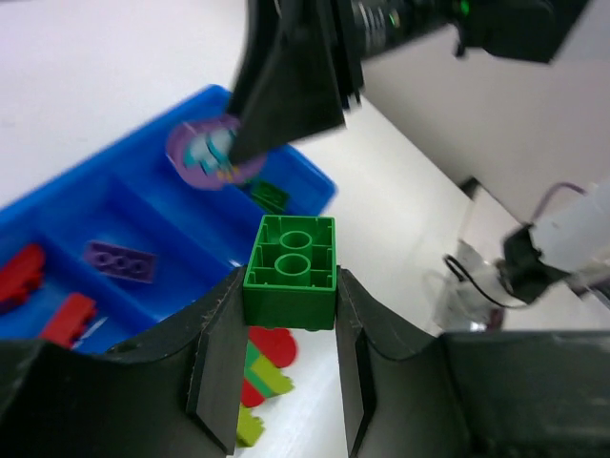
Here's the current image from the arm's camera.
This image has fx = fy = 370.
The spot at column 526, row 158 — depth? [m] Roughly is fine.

0.74

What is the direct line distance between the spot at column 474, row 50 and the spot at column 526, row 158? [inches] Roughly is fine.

22

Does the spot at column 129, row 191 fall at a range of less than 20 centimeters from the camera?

no

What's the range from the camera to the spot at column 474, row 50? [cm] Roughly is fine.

27

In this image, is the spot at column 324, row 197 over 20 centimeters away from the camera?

yes

